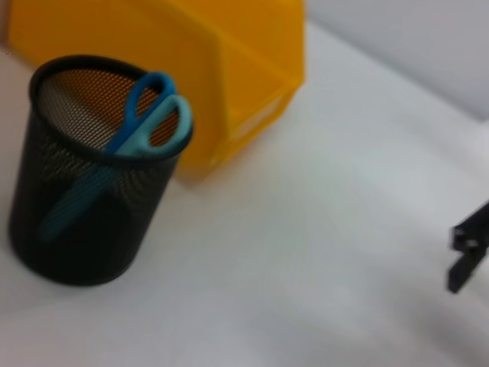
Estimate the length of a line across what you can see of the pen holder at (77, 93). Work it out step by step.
True size ~ 13.6 cm
Opposite edges: (84, 285), (118, 61)
Size in pixels = sqrt((118 - 84)**2 + (285 - 61)**2) = 227 px
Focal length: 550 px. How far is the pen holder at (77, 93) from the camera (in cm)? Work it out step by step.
Distance = focal length * true size / size in pixels = 550 * 13.6 / 227 = 33.0 cm
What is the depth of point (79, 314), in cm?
31.0
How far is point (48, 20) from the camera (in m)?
0.441
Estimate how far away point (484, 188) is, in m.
0.670
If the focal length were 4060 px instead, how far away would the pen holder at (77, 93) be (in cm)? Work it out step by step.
Distance = focal length * true size / size in pixels = 4060 * 13.6 / 227 = 243.2 cm
